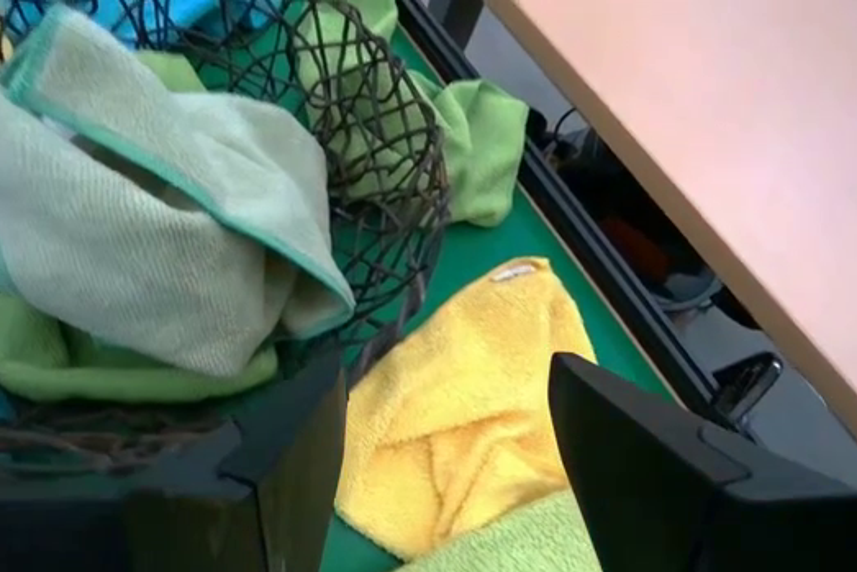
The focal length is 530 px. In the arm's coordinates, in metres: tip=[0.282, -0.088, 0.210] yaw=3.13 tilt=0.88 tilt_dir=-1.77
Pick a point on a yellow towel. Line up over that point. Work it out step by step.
Yellow towel: at (453, 456)
Spot straight below the gripper: (338, 503)
Error right in the image ~ 0.067 m
Error up in the image ~ 0.029 m
Image right, in the arm's axes = (cos(yaw), sin(yaw)) = (cos(3.13), sin(3.13)) = (-1.000, 0.012)
Image up, in the arm's axes = (-sin(yaw), cos(yaw)) = (-0.012, -1.000)
Move = error right * image right + error up * image up = 0.067 * (-1.000, 0.012) + 0.029 * (-0.012, -1.000) = (-0.067, -0.028) m
Target = tip + move = (0.282, -0.088) + (-0.067, -0.028) = (0.215, -0.116) m
Distance to move = sqrt((-0.067)**2 + (-0.028)**2) = 0.073 m
Lined up to begin with (within 0.02 m)? 0.073 >= 0.02, so no
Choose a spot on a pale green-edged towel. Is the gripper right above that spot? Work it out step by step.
Pale green-edged towel: at (154, 238)
Spot straight below the gripper: (338, 503)
Error right in the image ~ -0.086 m
Error up in the image ~ 0.076 m
Image right, in the arm's axes = (cos(yaw), sin(yaw)) = (cos(3.13), sin(3.13)) = (-1.000, 0.012)
Image up, in the arm's axes = (-sin(yaw), cos(yaw)) = (-0.012, -1.000)
Move = error right * image right + error up * image up = -0.086 * (-1.000, 0.012) + 0.076 * (-0.012, -1.000) = (0.085, -0.077) m
Target = tip + move = (0.282, -0.088) + (0.085, -0.077) = (0.367, -0.165) m
Distance to move = sqrt(0.085**2 + (-0.077)**2) = 0.115 m
Lined up (within 0.02 m)? 0.115 >= 0.02, so no
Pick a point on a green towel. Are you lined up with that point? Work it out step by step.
Green towel: at (528, 551)
Spot straight below the gripper: (338, 503)
Error right in the image ~ 0.099 m
Error up in the image ~ -0.022 m
Image right, in the arm's axes = (cos(yaw), sin(yaw)) = (cos(3.13), sin(3.13)) = (-1.000, 0.012)
Image up, in the arm's axes = (-sin(yaw), cos(yaw)) = (-0.012, -1.000)
Move = error right * image right + error up * image up = 0.099 * (-1.000, 0.012) + (-0.022) * (-0.012, -1.000) = (-0.099, 0.023) m
Target = tip + move = (0.282, -0.088) + (-0.099, 0.023) = (0.183, -0.065) m
Distance to move = sqrt((-0.099)**2 + 0.023**2) = 0.102 m
Lined up (within 0.02 m)? 0.102 >= 0.02, so no
